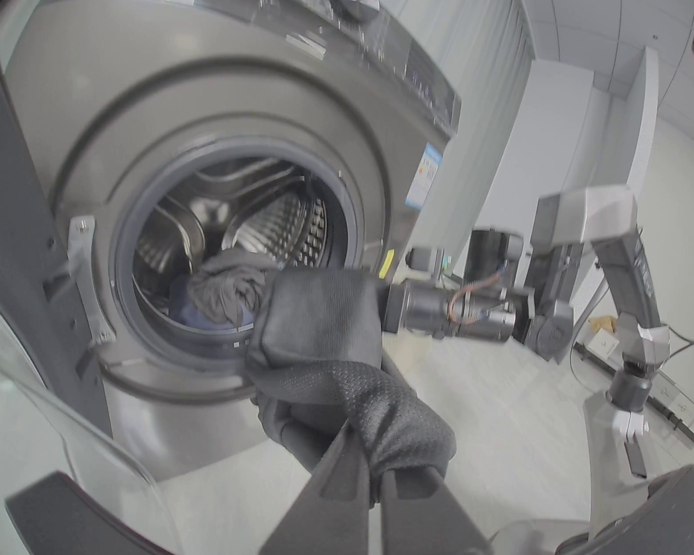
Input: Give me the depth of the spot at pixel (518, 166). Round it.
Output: 190 cm
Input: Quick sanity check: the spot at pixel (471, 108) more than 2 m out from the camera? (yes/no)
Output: no
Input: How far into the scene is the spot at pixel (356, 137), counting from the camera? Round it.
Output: 26 cm
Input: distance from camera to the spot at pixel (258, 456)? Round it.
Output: 44 cm
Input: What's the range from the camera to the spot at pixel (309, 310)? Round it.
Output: 20 cm
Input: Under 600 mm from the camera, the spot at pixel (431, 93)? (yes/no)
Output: yes
